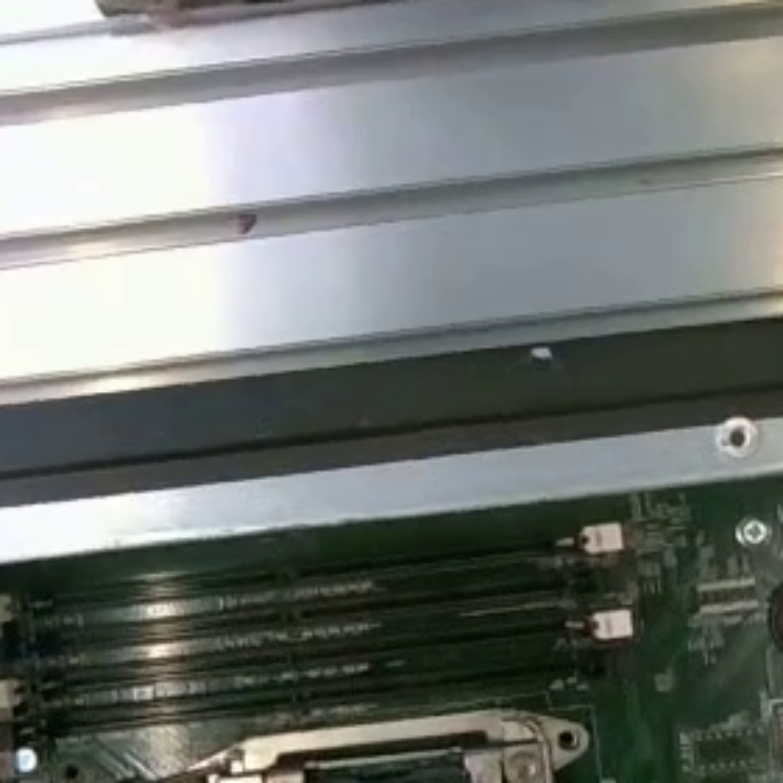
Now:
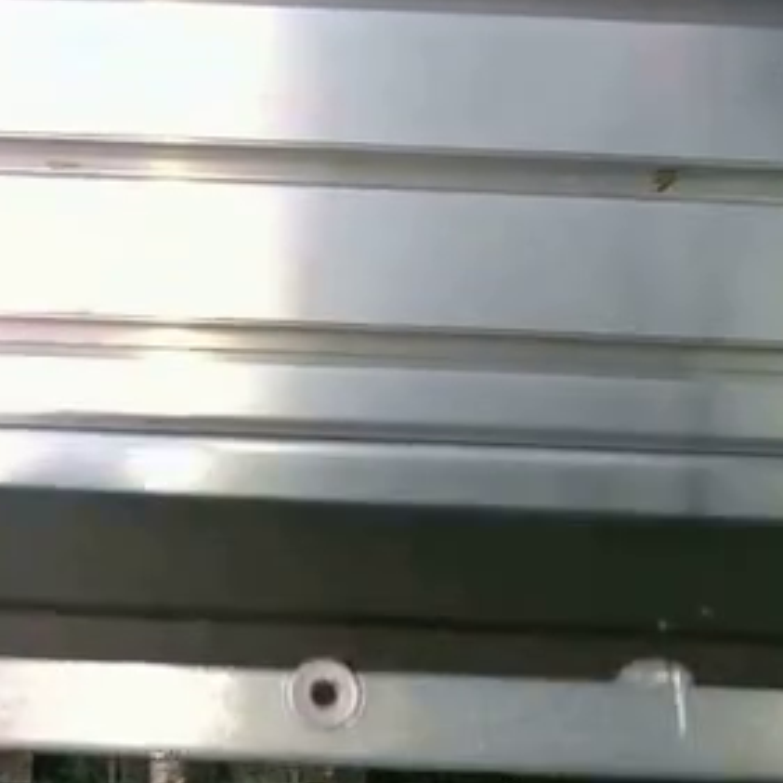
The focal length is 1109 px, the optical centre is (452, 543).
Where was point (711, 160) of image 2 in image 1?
[273, 201]
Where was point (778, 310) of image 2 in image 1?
[349, 312]
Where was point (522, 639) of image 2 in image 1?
out of view
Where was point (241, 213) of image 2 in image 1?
out of view
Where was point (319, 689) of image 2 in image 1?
out of view
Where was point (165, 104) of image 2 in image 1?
out of view
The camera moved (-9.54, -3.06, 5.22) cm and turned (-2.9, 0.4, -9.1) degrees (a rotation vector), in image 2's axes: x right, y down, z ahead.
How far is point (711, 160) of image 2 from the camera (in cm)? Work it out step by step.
Match in image 1: (273, 201)
Lens distortion: small
With the camera's turn undone = (273, 201) rotated by (2.9, -0.4, 9.1) degrees = (324, 113)
Disparity in x = 324 - 711 = -387 px
Pixels from centre = 324 - 452 = -128 px
Depth = (focal length · move right - pixels from centre · move ahead) / disparity = (1109 · (-9.54) - (-128) · 5.22) / (-387) = (-10579.86 - (-668.16)) / (-387) = -9911.7 / (-387) = 25.6 cm
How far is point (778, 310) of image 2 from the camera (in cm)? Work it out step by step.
Match in image 1: (349, 312)
Lens distortion: small
With the camera's turn undone = (349, 312) rotated by (2.9, -0.4, 9.1) degrees = (383, 239)
Disparity in x = 383 - 778 = -395 px
Pixels from centre = 383 - 452 = -69 px
Depth = (focal length · move right - pixels from centre · move ahead) / disparity = (1109 · (-9.54) - (-69) · 5.22) / (-395) = (-10579.86 - (-360.18)) / (-395) = -10219.68 / (-395) = 25.9 cm
